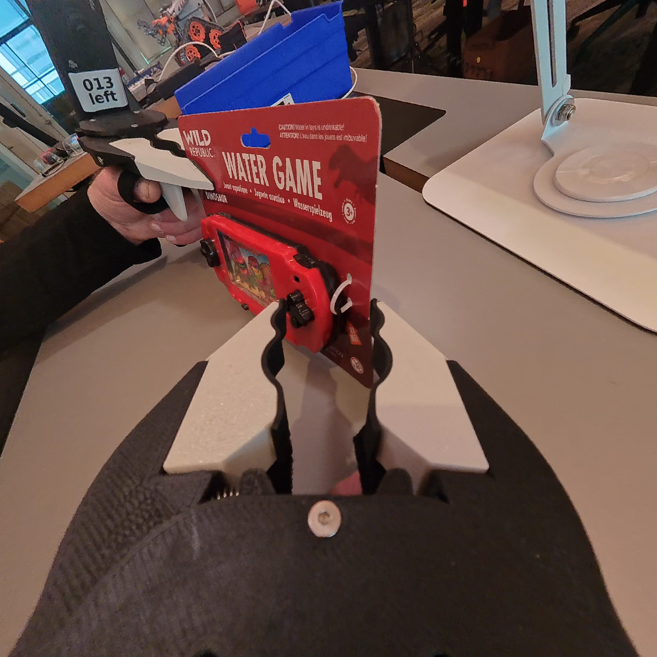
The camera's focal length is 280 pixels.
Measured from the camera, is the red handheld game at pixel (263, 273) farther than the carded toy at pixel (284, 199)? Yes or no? Yes.
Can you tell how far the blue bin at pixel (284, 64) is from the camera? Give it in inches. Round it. 17 inches.
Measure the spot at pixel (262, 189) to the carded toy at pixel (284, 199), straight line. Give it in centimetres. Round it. 2 centimetres.
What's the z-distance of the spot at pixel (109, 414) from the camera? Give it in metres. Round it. 0.26 metres.
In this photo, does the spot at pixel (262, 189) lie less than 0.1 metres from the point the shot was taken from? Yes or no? No.
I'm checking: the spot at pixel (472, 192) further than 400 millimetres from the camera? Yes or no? No.
